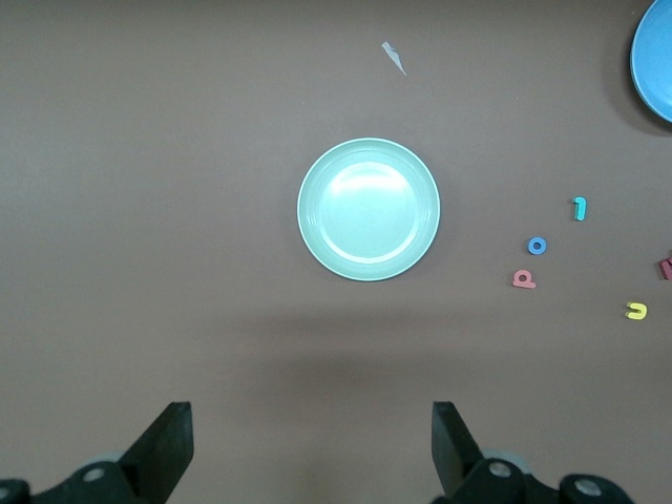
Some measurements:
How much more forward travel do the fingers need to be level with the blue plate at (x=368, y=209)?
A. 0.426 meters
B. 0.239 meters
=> A
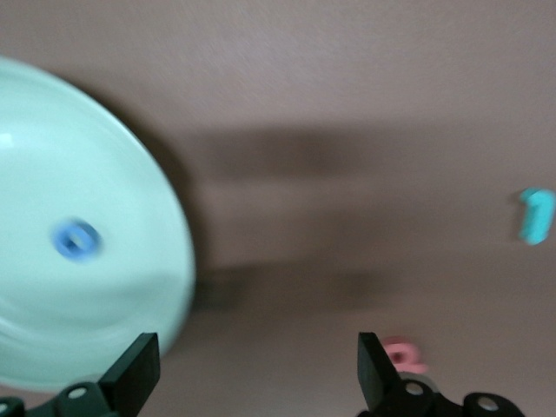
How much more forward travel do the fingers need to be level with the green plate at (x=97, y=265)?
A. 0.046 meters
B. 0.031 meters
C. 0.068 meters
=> A
